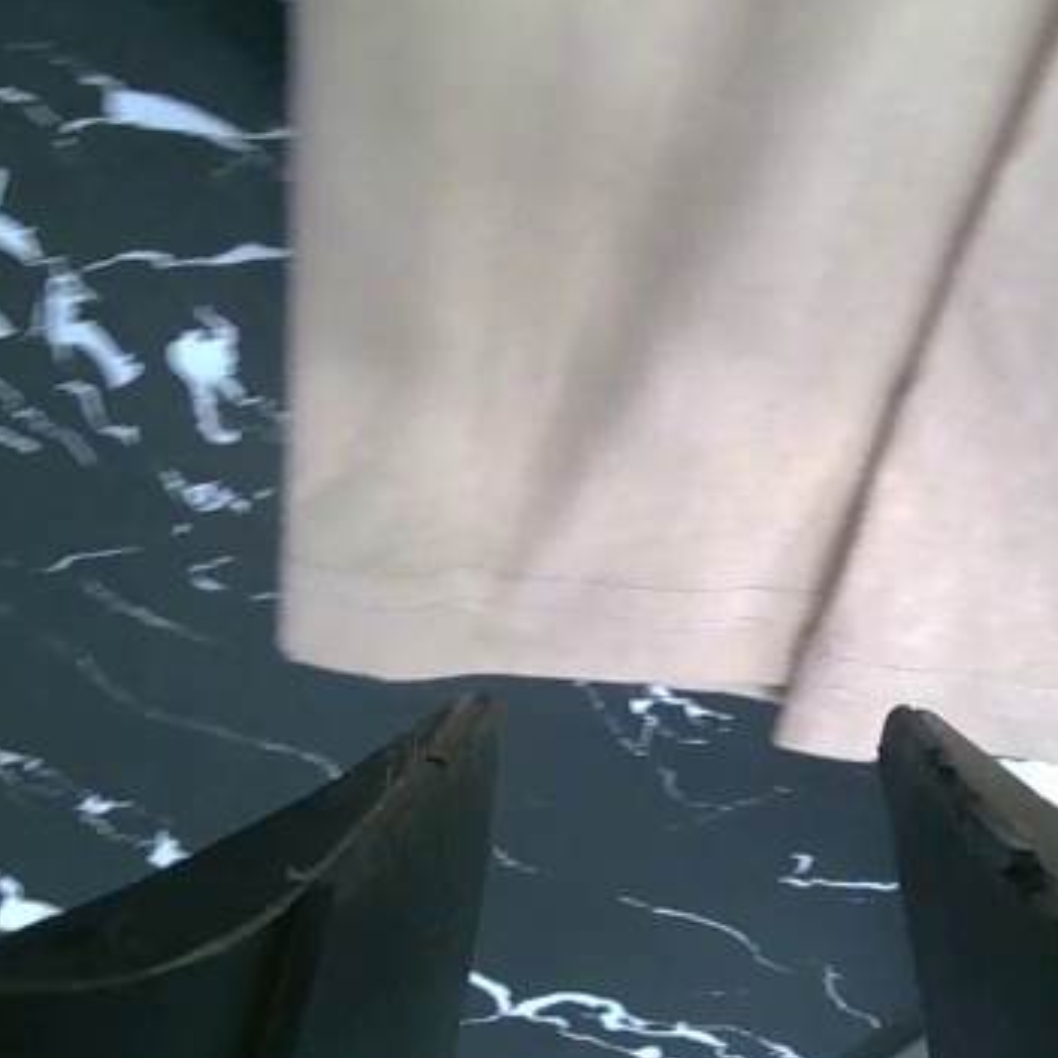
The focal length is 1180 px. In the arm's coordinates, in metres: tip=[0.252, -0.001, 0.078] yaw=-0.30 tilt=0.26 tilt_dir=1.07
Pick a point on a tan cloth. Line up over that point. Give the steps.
Tan cloth: at (974, 279)
Spot straight below the gripper: (675, 460)
Gap right in the picture ≈ 0.047 m
Gap up in the picture ≈ 0.033 m
Picture right, in the arm's axes = (cos(yaw), sin(yaw)) = (cos(-0.30), sin(-0.30)) = (0.955, -0.296)
Picture up, in the arm's axes = (-sin(yaw), cos(yaw)) = (0.296, 0.955)
Move = gap right × picture right + gap up × picture up = 0.047 × (0.955, -0.296) + 0.033 × (0.296, 0.955) = (0.055, 0.018) m
New position = tip + move = (0.252, -0.001) + (0.055, 0.018) = (0.307, 0.017) m
Length of the move = √(0.055² + 0.018²) = 0.058 m
Lined up before moving (within 0.02 m)? 0.058 ≥ 0.02, so no
